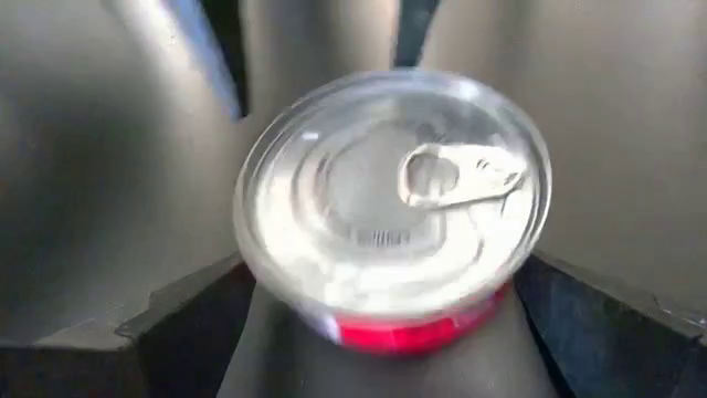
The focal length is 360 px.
the spot at pixel (17, 297) vs the spot at pixel (454, 35) nearer camera: The spot at pixel (17, 297).
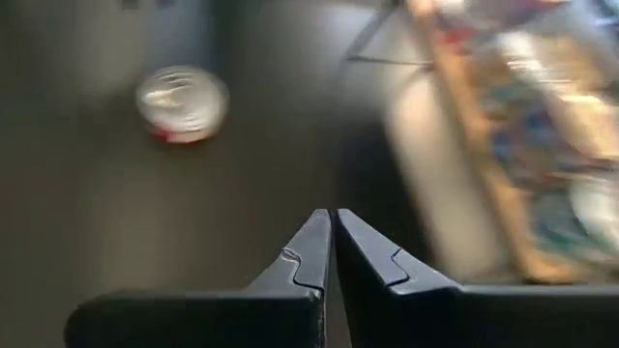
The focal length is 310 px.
the spot at pixel (415, 216) vs the spot at pixel (339, 235) nearer camera: The spot at pixel (339, 235).
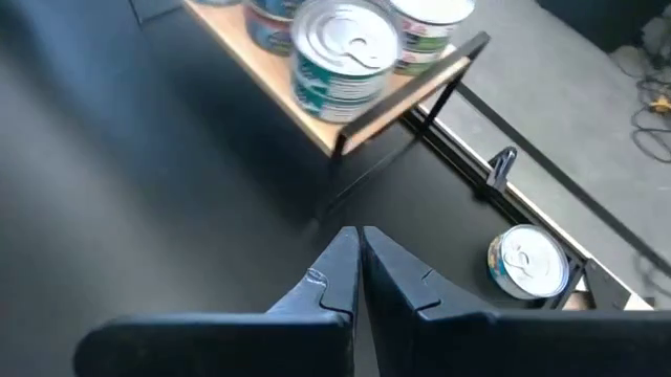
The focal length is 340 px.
the spot at pixel (498, 71) vs the spot at pixel (113, 39) nearer camera: The spot at pixel (113, 39).
